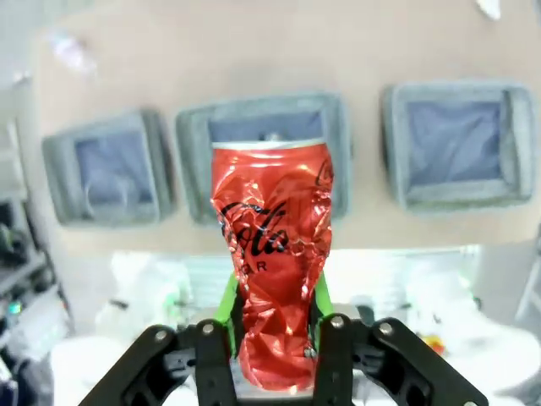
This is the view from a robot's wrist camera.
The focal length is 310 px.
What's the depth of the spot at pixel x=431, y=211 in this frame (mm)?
476 mm
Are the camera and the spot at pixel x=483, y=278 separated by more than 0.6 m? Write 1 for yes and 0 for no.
1
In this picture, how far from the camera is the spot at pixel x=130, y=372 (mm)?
82 mm
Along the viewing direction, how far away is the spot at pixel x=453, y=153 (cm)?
50.3 cm
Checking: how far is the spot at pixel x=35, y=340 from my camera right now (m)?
1.767 m
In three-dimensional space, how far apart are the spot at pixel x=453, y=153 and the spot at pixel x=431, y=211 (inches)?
5.2 in
